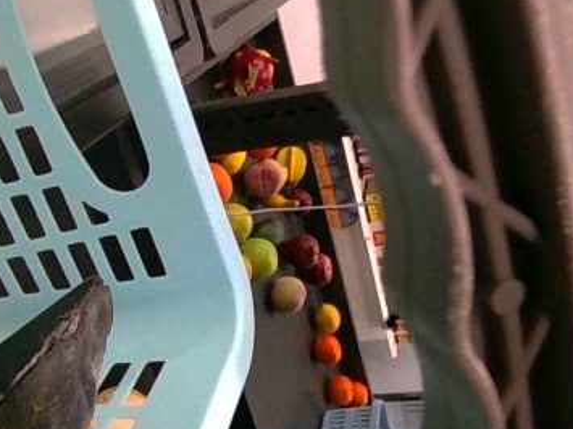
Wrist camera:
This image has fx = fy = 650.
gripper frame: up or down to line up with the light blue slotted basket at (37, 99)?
down
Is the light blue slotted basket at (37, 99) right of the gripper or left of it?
left
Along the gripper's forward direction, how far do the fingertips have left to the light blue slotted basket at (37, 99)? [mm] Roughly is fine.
approx. 160 millimeters
